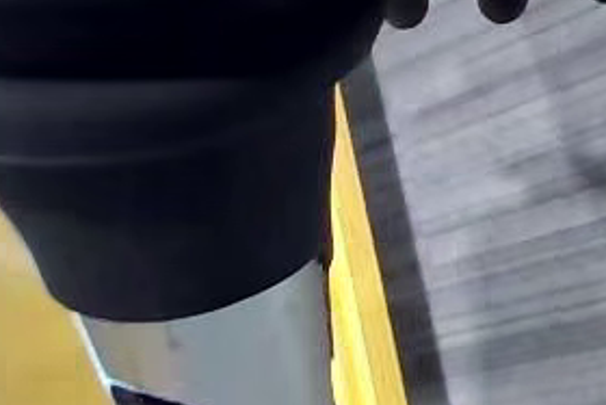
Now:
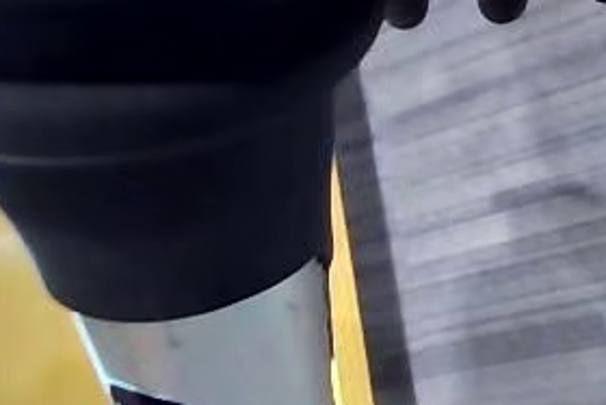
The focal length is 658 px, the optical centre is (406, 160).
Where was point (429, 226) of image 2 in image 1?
[453, 225]
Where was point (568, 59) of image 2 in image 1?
[589, 49]
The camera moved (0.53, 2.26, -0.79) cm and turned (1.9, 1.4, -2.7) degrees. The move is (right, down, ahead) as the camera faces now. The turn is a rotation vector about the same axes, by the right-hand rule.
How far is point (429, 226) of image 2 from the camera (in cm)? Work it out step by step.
Same point in image 1: (453, 225)
Lens distortion: small
Without the rotation = (453, 225) rotated by (-1.9, -1.4, 2.7) degrees = (433, 249)
Disparity in y = 249 - 226 = 23 px
Pixels from centre = 249 - 160 = 89 px
Depth = (focal length · move down - pixels from centre · move ahead) / disparity = (658 · 2.26 - 89 · (-0.79)) / 23 = (1487.08 - (-70.31)) / 23 = 1557.39 / 23 = 67.7 cm
